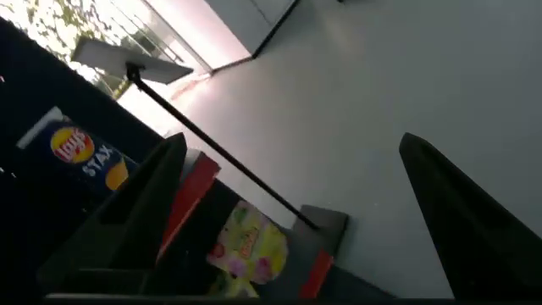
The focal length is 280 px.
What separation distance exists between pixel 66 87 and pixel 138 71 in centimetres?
23.8

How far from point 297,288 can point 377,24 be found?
235.3 cm

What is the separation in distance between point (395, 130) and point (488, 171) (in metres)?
0.507

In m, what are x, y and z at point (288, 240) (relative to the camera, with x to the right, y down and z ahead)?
(0.049, 0.247, 0.806)

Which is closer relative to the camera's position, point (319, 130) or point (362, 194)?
point (362, 194)

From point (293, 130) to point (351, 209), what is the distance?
2.934 ft

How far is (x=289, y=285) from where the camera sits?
0.722m

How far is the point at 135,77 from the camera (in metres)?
0.825

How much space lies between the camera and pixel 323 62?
253.5 centimetres

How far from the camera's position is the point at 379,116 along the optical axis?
5.507 feet

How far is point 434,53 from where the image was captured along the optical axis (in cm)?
172.7

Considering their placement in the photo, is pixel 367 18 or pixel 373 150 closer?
pixel 373 150

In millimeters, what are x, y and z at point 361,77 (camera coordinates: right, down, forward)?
(652, -559, 2031)

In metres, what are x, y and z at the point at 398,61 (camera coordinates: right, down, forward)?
(0.863, -0.632, 1.895)

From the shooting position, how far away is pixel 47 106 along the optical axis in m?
0.603

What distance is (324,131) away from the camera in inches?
74.87

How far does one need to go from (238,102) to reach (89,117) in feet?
7.951

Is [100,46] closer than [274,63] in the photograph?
Yes

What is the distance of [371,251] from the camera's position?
1195 millimetres

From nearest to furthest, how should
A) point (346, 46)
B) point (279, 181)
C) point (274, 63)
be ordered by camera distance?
point (279, 181)
point (346, 46)
point (274, 63)

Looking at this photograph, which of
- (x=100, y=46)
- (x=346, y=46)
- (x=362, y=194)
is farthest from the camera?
(x=346, y=46)

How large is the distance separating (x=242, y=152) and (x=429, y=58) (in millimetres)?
1500

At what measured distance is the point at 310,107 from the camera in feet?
7.196
